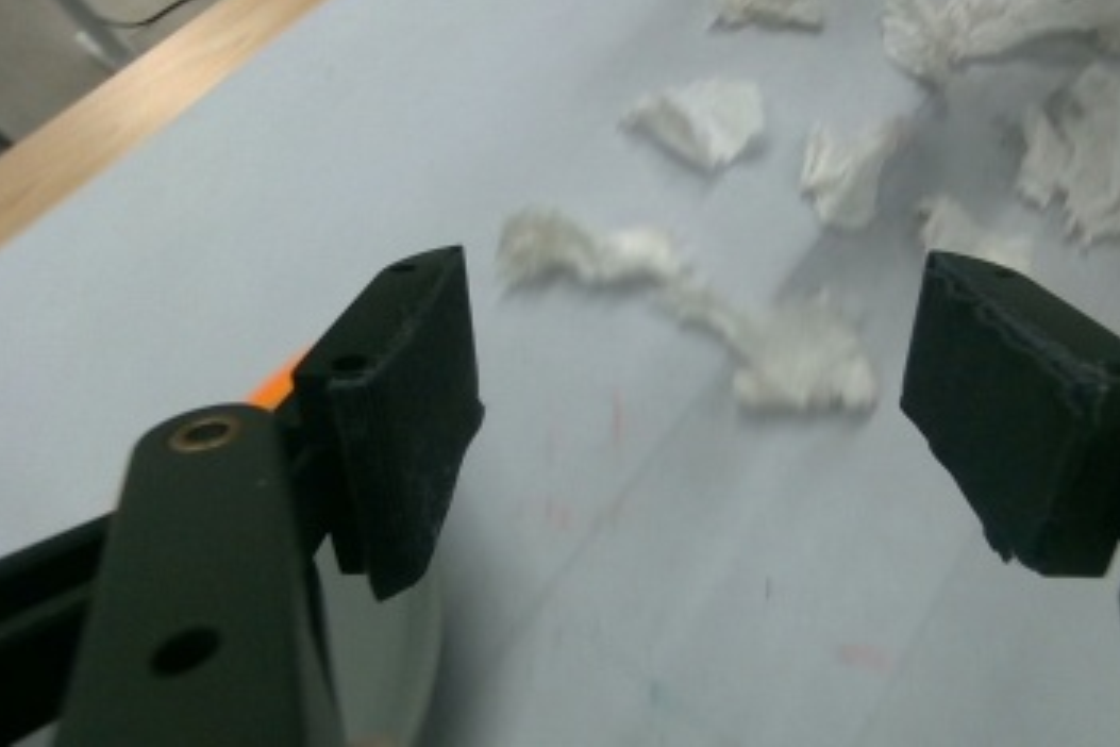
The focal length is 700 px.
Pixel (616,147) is 0 millimetres above the table.
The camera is 211 millimetres above the table.
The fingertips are 118 millimetres off the table.
